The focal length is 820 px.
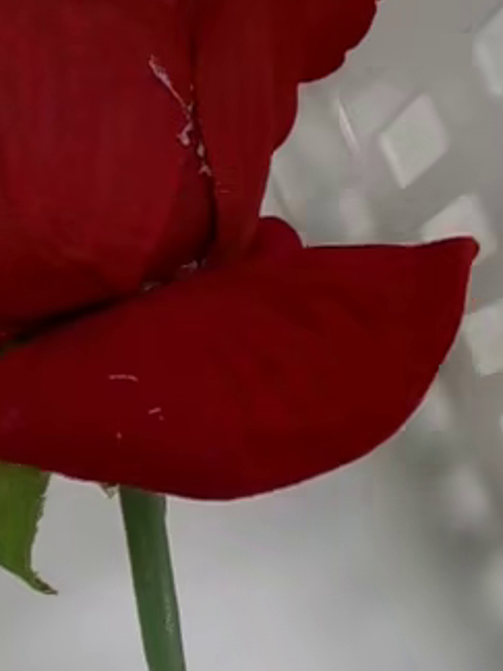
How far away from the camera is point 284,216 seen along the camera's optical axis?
0.216 meters

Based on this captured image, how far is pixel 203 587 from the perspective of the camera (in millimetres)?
186

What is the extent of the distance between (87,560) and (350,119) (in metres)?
0.126

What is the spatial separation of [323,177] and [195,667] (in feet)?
0.413

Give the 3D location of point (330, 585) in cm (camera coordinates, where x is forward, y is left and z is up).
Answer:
(19.5, -1.9, -6.1)

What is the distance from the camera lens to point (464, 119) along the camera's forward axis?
183 mm

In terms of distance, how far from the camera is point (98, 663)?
0.572ft

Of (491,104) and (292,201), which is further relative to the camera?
(292,201)

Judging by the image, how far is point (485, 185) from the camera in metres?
0.184

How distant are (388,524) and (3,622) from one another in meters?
0.096

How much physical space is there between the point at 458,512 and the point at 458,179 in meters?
0.079

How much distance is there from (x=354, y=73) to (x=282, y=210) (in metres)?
0.035

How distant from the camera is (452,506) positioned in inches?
8.09

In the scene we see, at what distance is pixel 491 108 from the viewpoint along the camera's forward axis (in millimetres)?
176

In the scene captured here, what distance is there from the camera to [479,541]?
0.671ft

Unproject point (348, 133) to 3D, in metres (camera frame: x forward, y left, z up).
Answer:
(0.216, -0.024, 0.049)

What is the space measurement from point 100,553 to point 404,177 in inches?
4.49

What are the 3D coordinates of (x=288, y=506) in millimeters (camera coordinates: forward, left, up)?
(197, -9, -42)

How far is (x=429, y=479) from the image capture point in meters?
0.207
